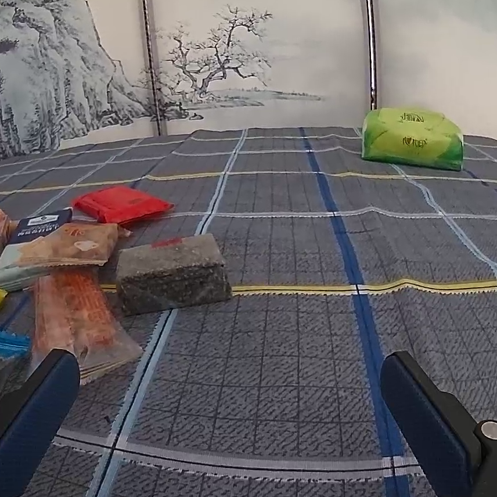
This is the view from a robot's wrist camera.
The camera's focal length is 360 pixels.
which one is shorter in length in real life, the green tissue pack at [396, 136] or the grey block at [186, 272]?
the grey block
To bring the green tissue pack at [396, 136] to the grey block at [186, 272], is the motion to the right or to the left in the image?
left
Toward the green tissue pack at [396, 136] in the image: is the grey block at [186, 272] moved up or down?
up
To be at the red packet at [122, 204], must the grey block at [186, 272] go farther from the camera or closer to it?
farther
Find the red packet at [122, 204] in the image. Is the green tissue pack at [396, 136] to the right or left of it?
right
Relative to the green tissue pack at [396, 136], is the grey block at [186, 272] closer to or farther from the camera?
closer
